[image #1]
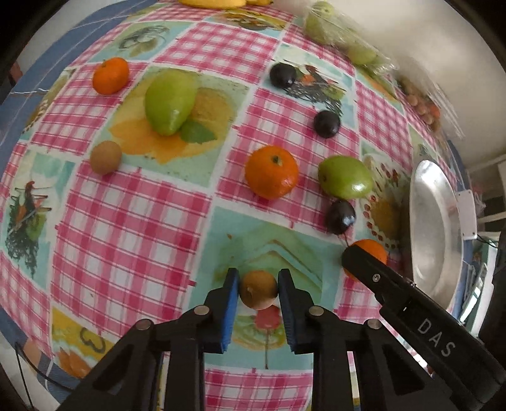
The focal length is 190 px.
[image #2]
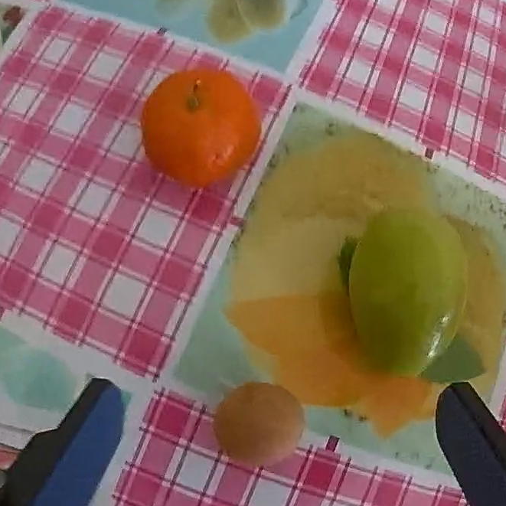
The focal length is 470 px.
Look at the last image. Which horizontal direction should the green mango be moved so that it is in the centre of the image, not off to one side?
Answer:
left
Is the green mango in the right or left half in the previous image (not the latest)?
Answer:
left
